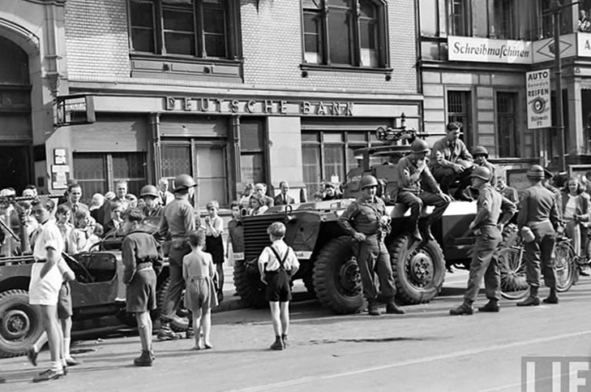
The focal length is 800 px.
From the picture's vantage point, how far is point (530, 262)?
1101 cm

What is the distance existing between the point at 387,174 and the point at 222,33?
9560mm

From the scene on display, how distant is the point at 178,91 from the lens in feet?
64.3

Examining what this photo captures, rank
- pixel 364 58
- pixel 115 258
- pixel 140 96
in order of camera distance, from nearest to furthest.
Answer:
1. pixel 115 258
2. pixel 140 96
3. pixel 364 58

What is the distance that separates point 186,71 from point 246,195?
4.45 metres

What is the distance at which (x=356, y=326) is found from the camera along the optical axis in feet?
32.6

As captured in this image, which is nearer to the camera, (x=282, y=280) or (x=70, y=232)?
(x=282, y=280)

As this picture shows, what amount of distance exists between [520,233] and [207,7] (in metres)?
12.4

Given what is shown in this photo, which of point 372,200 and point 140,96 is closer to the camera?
point 372,200

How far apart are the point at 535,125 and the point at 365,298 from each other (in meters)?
13.0

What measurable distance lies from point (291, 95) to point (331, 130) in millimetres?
1802

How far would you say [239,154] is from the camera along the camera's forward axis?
20.9 meters

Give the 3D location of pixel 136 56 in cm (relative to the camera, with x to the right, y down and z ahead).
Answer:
(-384, -337, 1927)

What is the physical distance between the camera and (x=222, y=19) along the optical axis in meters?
21.0

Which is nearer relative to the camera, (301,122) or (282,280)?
(282,280)

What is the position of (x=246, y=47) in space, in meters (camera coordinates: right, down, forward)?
(-1.28, -3.91, 21.01)

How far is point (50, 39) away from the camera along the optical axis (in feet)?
58.4

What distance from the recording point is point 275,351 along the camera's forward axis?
8.60 meters

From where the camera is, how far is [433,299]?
1210 cm

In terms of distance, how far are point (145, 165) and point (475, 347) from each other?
1280 cm

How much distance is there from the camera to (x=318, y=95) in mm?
22126

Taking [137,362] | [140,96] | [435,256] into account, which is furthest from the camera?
[140,96]

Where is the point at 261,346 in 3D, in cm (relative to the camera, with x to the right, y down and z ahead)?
(-38, 169, 898)
